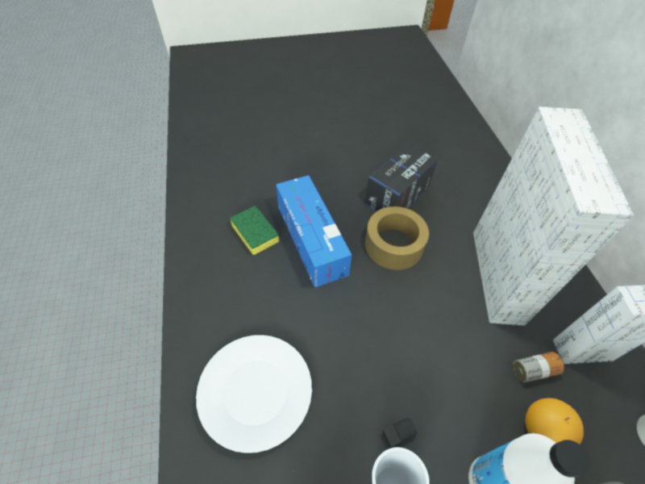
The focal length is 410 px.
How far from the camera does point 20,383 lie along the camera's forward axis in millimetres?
1437

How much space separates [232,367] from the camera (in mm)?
617

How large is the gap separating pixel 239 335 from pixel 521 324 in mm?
463

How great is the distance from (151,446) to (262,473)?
0.989 metres

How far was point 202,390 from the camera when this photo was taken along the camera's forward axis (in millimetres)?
589

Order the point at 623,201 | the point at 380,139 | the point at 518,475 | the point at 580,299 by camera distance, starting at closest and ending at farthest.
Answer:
1. the point at 518,475
2. the point at 623,201
3. the point at 580,299
4. the point at 380,139

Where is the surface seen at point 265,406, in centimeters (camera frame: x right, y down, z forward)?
(-8.2, 23.8, 58.7)

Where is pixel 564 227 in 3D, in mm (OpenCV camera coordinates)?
(283, -17, 472)

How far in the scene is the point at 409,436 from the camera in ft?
1.827

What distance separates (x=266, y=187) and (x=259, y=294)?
0.254 metres

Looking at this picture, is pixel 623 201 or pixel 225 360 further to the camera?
pixel 225 360

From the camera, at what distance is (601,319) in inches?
21.61

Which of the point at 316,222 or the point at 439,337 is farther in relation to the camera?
the point at 316,222

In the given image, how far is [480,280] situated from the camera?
0.723 meters

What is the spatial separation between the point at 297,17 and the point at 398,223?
0.774m

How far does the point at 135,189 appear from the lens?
1994 mm

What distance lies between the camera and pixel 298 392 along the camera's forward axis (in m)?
0.592

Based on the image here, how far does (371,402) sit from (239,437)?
7.58 inches

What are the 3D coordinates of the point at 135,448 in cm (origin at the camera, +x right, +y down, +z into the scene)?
(-60.9, 67.2, 132.2)

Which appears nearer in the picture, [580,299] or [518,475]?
[518,475]

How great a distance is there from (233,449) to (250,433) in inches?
1.16

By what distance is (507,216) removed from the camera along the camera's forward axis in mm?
633

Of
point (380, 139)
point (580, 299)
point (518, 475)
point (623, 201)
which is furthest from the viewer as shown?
point (380, 139)
